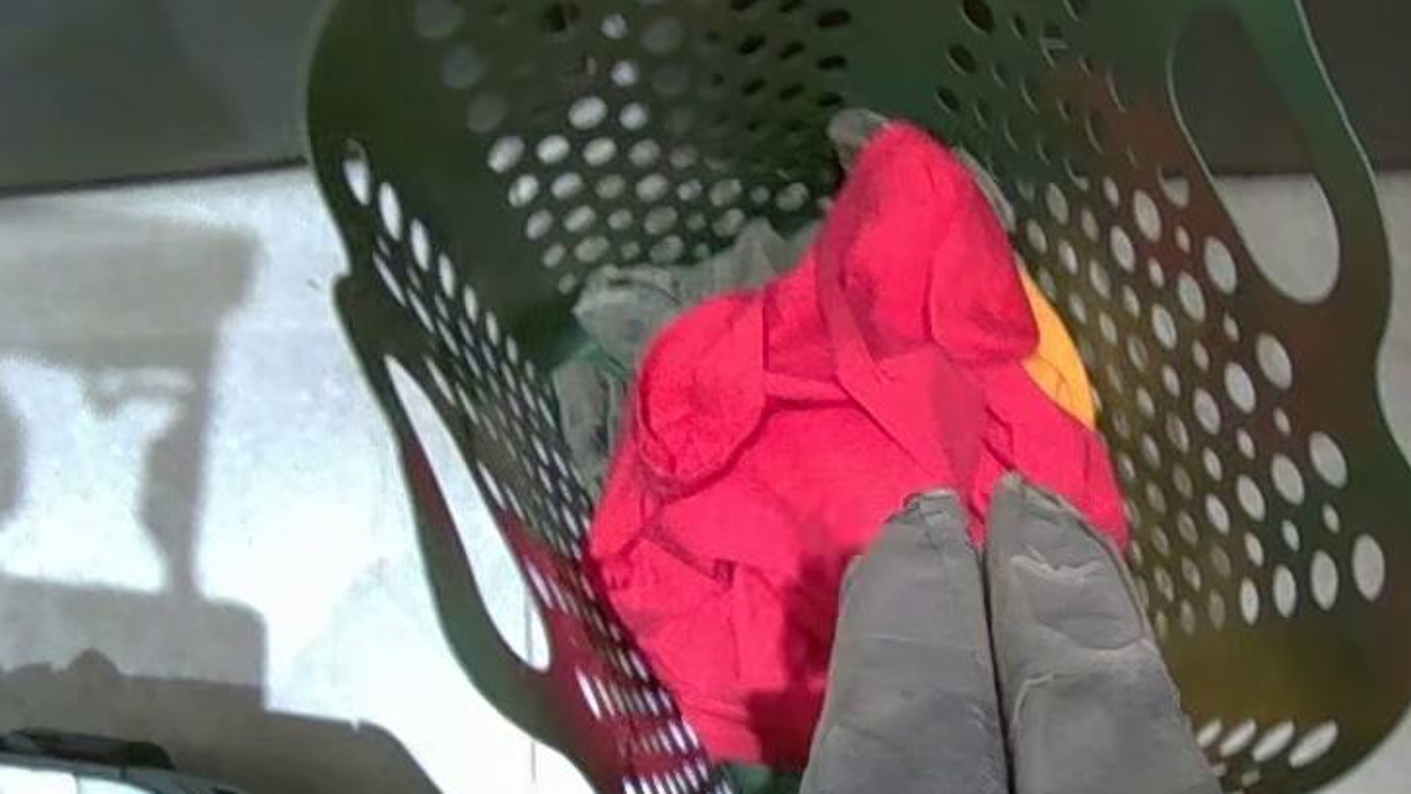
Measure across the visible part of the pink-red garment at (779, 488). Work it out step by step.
Physical size ≈ 22.4 cm
Opposite edges: (612, 602), (1032, 318)
Size in pixels = √((1032 − 612)² + (602 − 318)²) = 507 px
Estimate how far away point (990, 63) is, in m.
0.542
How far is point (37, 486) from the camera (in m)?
0.673
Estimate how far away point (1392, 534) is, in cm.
42.0
